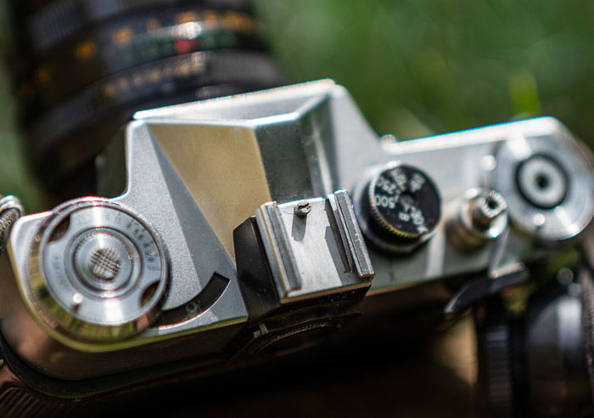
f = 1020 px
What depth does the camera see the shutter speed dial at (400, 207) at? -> 9.0 in.
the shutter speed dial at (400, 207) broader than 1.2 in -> No.
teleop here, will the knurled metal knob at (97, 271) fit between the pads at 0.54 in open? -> No.
